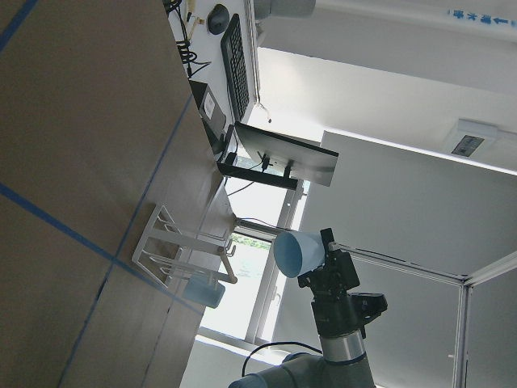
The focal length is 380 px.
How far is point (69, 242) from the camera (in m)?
0.553
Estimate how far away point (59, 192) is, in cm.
50.7
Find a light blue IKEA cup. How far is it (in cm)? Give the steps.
Position in the image: (300, 251)
Edges: (275, 258), (324, 245)
Apparent span = sqrt((324 - 275)^2 + (258 - 245)^2) = 51 px
Real span: about 9.2 cm
Distance = focal length * real span / apparent span = 380 * 9.2 / 51 = 68.5 cm
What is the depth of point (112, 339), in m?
0.759
